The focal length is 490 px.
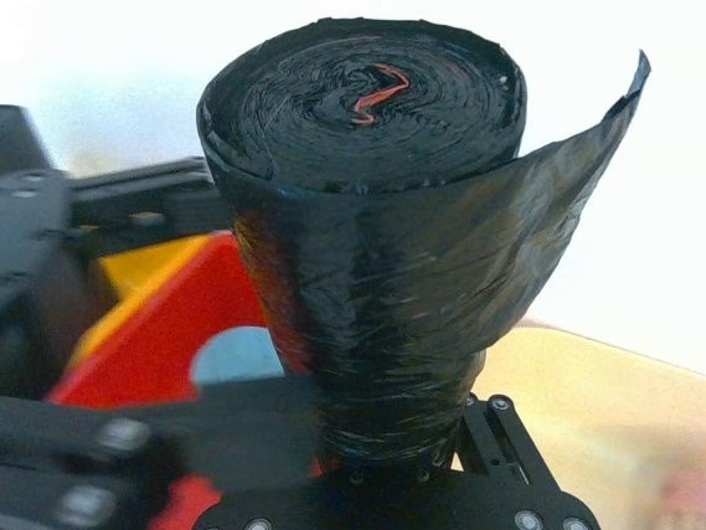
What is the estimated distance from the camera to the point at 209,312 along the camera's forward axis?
337 millimetres

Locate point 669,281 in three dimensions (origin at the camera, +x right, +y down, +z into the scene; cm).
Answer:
(13.6, 0.7, 20.7)

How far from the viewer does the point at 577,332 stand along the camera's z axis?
25.5 centimetres

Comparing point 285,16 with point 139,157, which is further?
point 139,157

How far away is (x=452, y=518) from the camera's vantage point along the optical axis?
3.93 inches

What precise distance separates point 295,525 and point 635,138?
0.173 m

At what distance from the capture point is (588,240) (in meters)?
0.216

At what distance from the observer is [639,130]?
0.176 metres

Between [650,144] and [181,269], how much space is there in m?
0.263

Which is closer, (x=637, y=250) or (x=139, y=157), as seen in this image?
(x=637, y=250)

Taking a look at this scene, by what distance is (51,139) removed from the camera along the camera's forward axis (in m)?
0.438

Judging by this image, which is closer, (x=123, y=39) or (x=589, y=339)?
(x=589, y=339)

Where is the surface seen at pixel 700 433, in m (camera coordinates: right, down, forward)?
(0.171, 0.083, 0.237)

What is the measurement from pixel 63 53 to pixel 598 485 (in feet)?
1.435

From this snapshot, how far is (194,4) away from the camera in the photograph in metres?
0.246

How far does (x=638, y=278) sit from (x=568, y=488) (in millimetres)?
127

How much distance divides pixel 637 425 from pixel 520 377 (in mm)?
62

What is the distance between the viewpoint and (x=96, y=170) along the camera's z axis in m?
0.434

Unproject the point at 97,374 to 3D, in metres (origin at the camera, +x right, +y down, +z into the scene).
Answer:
(-0.141, 0.060, 0.270)

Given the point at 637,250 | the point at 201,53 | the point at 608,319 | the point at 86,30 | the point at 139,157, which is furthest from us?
the point at 139,157

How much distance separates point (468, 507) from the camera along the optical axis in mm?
102

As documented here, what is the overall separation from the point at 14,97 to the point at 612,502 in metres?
0.533

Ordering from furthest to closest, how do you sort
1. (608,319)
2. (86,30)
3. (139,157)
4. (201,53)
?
(139,157), (86,30), (201,53), (608,319)
